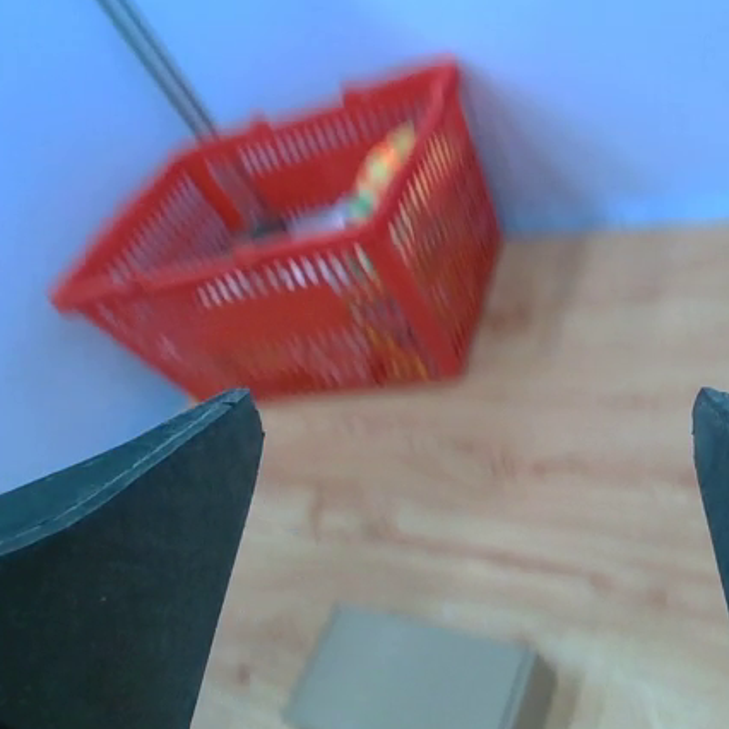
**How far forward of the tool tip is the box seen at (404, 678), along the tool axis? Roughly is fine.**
6 cm

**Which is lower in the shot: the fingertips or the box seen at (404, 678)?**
the box seen at (404, 678)

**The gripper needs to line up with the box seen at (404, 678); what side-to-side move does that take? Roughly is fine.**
4 cm to the left

